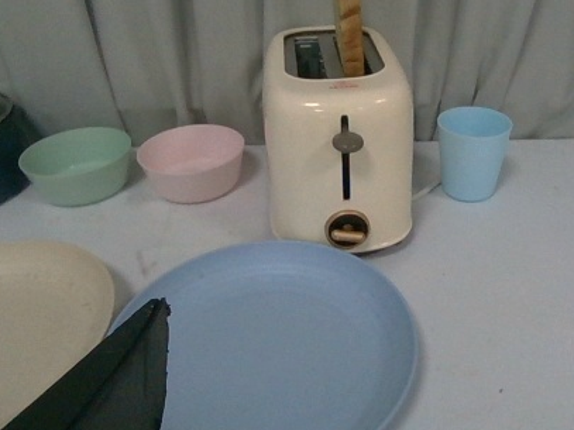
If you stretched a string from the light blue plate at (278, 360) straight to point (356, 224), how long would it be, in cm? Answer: 13.9cm.
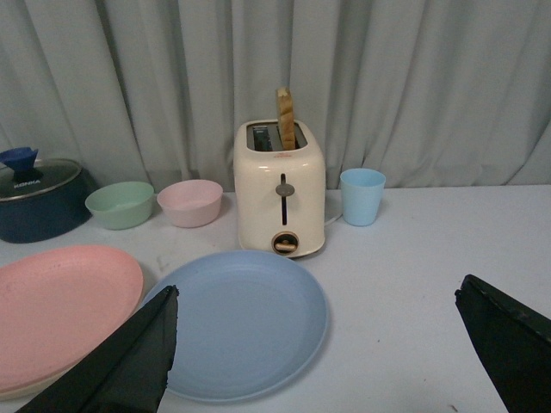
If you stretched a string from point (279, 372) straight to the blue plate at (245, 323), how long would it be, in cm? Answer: 8.2cm.
